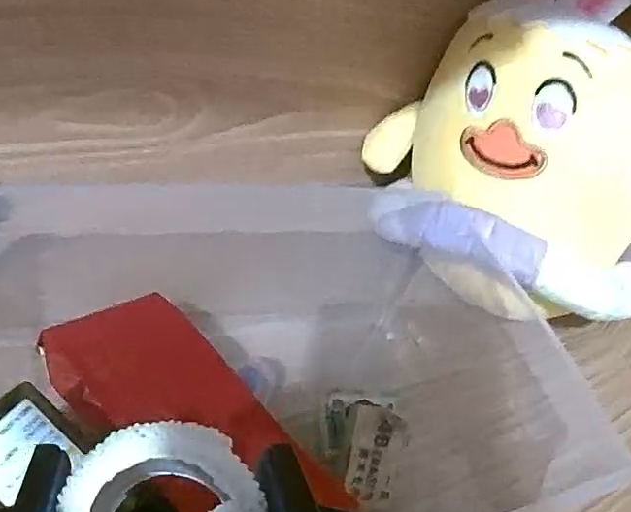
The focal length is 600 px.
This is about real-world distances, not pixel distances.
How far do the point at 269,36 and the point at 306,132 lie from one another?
0.072 meters

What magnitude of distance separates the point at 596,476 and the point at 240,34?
0.872 feet

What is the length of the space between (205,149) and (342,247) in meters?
0.108

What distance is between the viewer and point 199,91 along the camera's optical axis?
1.022 feet

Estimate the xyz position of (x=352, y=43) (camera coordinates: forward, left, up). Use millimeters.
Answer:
(338, -27, 125)

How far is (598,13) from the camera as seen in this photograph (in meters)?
0.295

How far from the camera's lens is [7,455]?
0.143 metres

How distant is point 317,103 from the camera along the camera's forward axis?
0.356m

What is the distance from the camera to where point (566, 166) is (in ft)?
0.912

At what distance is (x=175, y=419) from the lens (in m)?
0.194

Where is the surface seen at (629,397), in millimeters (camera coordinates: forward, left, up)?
(343, -210, -83)

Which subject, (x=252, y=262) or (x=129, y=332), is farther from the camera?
(x=252, y=262)

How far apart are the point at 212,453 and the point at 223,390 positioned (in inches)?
4.47

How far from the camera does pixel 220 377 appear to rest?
8.51 inches

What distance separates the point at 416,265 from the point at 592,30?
0.163m

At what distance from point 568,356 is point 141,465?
0.185m

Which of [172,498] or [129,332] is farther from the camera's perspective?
[129,332]

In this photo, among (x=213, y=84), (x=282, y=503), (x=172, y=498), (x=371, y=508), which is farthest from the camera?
(x=213, y=84)

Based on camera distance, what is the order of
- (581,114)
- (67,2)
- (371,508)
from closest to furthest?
(371,508), (67,2), (581,114)

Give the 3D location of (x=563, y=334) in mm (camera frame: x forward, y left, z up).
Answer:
(369, -166, -46)

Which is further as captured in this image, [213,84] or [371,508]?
[213,84]

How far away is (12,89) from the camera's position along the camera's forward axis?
0.256 meters

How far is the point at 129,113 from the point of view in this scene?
299 millimetres
